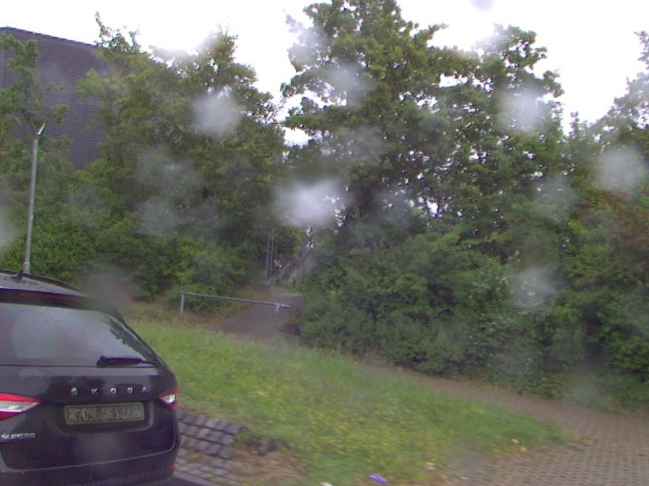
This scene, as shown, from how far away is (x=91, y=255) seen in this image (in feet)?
71.0

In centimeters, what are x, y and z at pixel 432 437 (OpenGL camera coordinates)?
(114, -199, -741)

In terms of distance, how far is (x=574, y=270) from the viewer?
17.0m

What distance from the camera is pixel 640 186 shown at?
59.2ft

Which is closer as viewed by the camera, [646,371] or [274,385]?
[274,385]

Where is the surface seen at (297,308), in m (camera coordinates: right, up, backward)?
(-0.72, -1.69, -19.04)

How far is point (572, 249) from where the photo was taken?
703 inches

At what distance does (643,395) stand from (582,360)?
237 cm

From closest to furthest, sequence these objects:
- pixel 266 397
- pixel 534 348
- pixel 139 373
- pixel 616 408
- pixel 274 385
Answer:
pixel 139 373, pixel 266 397, pixel 274 385, pixel 616 408, pixel 534 348

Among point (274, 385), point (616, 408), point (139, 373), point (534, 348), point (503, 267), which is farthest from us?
point (503, 267)

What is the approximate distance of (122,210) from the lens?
24142mm

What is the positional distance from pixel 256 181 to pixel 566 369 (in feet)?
42.0

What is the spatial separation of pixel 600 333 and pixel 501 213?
470 cm

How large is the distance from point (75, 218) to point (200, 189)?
3794 millimetres

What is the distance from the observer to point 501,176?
60.2 ft

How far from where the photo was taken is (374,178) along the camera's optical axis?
18.6 m

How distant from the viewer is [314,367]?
379 inches

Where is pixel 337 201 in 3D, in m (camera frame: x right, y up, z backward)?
(0.36, 1.09, -20.06)

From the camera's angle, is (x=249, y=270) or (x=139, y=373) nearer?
(x=139, y=373)

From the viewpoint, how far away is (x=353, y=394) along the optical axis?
29.0 ft

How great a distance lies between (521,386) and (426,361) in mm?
2215

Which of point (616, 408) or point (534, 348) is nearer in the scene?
point (616, 408)

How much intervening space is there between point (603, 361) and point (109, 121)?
60.5ft
